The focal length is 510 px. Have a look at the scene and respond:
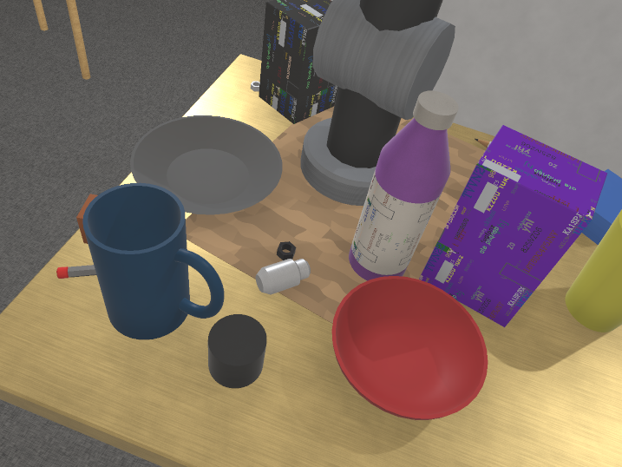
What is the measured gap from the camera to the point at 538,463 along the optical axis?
394 millimetres

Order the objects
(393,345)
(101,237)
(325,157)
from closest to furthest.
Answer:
(101,237)
(393,345)
(325,157)

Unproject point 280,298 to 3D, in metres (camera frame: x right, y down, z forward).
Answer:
(-0.027, 0.058, 0.462)

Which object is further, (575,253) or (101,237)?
(575,253)

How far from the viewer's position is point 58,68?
6.283 ft

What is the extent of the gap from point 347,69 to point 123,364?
31.0 cm

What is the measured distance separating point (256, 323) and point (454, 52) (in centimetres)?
78.8

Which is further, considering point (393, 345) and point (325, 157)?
point (325, 157)

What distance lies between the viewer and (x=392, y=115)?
1.634 feet

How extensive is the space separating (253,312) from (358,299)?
92mm

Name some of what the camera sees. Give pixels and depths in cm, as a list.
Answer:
- plate [208,163]: 55.7 cm
- mug [151,274]: 35.6 cm
- box [294,57]: 57.5 cm
- bottle [404,190]: 39.8 cm

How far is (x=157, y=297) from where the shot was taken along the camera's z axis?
1.242ft

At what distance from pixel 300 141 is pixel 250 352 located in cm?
30.5

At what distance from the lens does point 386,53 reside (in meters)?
0.435

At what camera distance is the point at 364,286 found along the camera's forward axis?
0.438 meters

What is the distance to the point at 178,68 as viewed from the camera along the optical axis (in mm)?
2028

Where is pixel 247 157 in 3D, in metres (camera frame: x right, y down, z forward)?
(-0.070, -0.083, 0.568)

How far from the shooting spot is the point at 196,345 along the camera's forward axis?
1.376 ft
